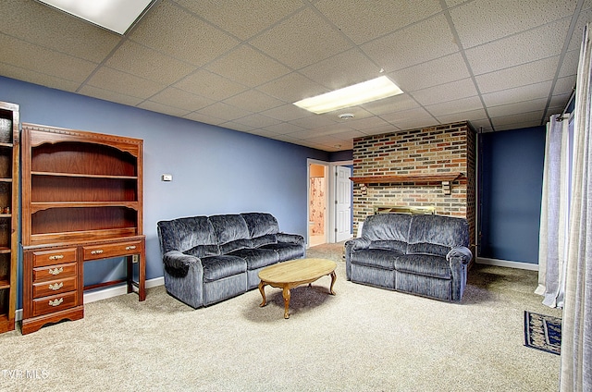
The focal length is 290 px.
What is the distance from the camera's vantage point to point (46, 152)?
3.25 m

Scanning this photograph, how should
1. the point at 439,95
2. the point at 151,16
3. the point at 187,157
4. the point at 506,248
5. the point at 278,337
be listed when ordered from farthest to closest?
the point at 506,248 → the point at 187,157 → the point at 439,95 → the point at 278,337 → the point at 151,16

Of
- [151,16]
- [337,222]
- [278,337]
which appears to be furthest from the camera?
[337,222]

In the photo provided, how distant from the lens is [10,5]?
1.77m

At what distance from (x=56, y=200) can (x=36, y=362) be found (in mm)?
1784

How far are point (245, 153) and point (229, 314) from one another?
3.08 meters

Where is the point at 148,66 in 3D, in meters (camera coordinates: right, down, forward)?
(-1.33, -1.17, 2.61)

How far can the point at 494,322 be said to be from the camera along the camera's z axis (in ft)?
9.58

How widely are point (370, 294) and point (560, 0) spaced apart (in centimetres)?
319

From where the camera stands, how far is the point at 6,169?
114 inches

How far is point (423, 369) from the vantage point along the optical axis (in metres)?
2.15

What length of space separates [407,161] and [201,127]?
3607 mm

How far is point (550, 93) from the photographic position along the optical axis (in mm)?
3252

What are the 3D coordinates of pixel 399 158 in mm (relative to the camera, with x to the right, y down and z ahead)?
(1891, -687, 5316)

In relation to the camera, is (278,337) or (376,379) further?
(278,337)

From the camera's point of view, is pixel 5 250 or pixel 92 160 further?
pixel 92 160

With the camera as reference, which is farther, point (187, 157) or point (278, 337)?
point (187, 157)

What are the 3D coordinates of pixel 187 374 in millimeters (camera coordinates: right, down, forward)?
(-781, 1285, 2082)

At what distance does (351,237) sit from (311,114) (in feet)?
16.5

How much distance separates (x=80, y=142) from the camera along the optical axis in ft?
11.3

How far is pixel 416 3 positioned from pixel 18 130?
3.45 meters

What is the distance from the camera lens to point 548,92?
322 centimetres

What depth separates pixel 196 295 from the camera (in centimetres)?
324
